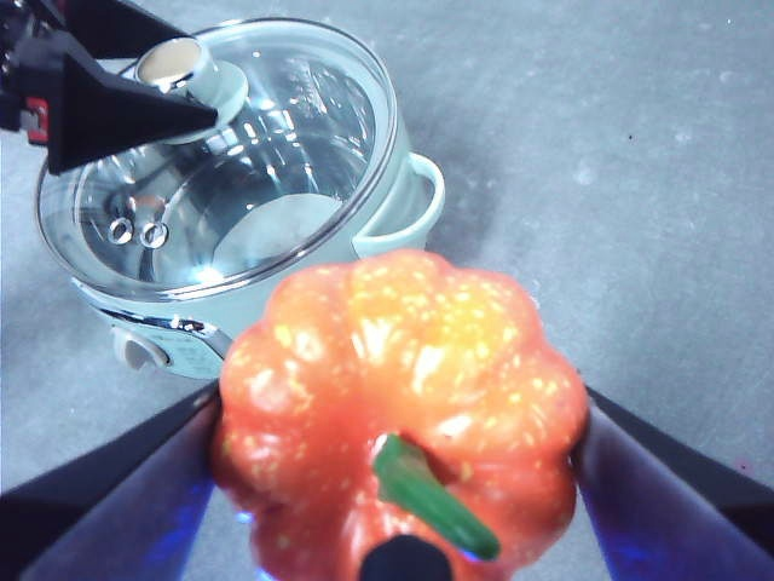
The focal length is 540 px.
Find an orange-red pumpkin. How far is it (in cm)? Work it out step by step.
Pixel: (405, 401)
Opposite edges: (223, 415), (584, 415)
Apparent span = 584 - 223 = 361 px
Actual span ≈ 6.5 cm
Depth = focal length * actual span / apparent span = 540 * 6.5 / 361 = 9.7 cm
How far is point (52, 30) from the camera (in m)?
0.29
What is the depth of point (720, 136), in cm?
45.3
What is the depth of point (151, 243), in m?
0.44
